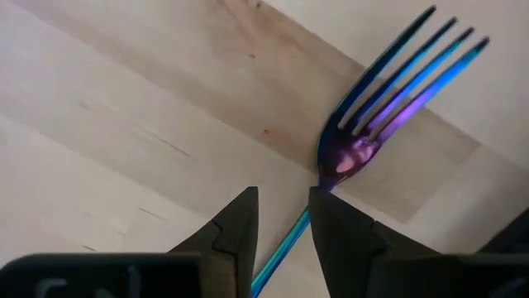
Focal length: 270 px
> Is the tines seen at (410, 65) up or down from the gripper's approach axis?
Up
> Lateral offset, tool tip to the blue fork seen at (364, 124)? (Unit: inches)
Right: 1.1 in
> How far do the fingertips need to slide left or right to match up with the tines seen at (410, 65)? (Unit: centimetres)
Right: 4.3 cm
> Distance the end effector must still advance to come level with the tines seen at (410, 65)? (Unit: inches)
0.2 in
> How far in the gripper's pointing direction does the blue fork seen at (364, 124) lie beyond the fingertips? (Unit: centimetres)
0.6 cm
